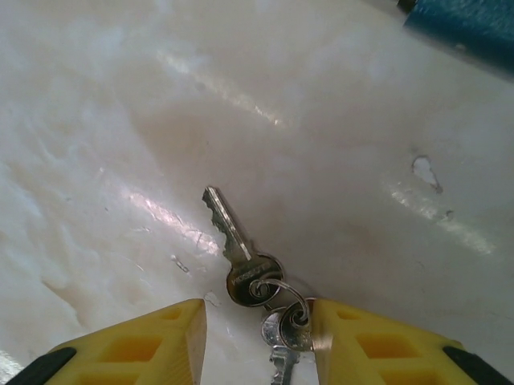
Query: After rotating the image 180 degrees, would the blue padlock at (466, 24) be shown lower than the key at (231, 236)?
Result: Yes
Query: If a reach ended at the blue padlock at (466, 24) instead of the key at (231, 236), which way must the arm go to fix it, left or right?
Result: Left
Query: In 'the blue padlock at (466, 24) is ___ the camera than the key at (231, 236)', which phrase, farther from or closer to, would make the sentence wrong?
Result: Farther from
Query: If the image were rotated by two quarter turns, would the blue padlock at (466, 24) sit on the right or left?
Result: Left
